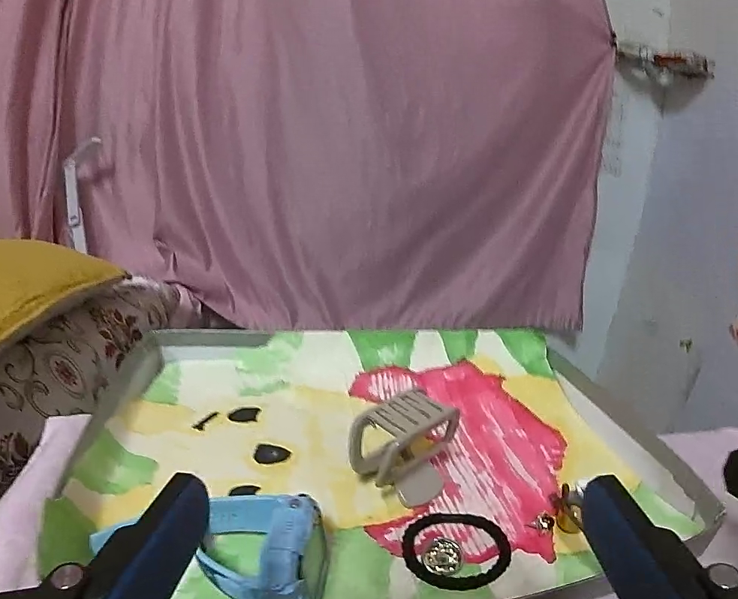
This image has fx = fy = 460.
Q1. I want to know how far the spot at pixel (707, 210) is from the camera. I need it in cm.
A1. Roughly 105.2 cm from the viewpoint.

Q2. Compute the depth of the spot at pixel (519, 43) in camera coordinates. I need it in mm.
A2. It's roughly 1100 mm from the lens.

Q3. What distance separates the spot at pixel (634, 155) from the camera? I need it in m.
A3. 1.284 m.

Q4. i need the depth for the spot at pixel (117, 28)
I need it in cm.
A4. Around 102.4 cm.

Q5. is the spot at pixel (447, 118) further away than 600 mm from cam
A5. Yes

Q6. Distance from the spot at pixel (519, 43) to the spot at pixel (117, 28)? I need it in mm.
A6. Best guess: 1139 mm.

